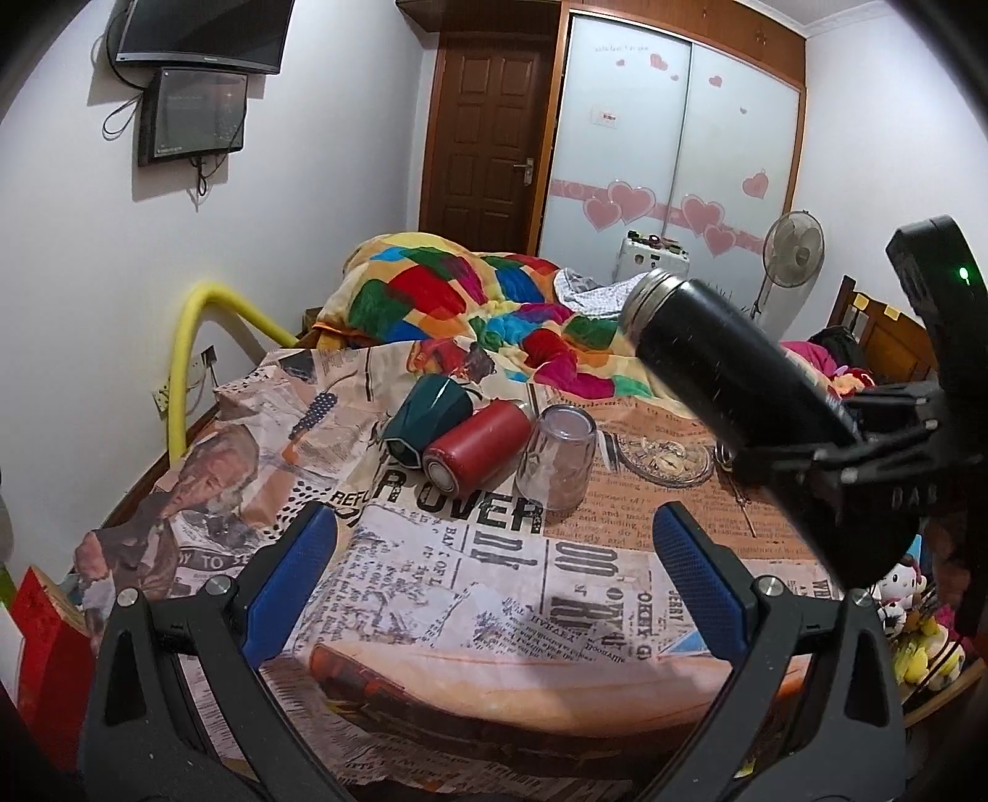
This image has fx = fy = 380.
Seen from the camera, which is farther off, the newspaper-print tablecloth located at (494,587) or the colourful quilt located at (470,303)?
the colourful quilt
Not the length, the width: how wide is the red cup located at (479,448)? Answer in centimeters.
about 5.9 centimeters
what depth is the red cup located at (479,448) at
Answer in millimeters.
about 354 millimeters
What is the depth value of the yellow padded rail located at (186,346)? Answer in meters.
about 0.887 meters
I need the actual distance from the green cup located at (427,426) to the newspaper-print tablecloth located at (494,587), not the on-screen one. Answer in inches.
about 6.5 inches
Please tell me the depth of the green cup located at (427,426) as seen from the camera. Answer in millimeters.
about 369 millimeters
